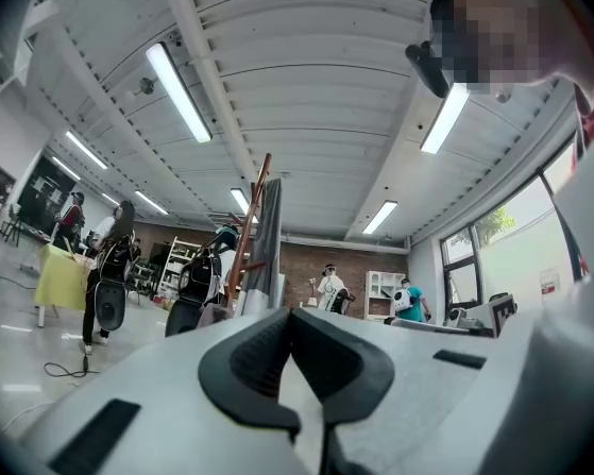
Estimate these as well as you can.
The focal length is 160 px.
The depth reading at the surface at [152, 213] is 4.36 m.
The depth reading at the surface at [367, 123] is 1.48 m.
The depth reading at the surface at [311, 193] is 2.86 m.
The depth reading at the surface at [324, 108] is 1.40 m.
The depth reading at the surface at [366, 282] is 3.83 m.
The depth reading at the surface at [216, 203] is 3.64 m.
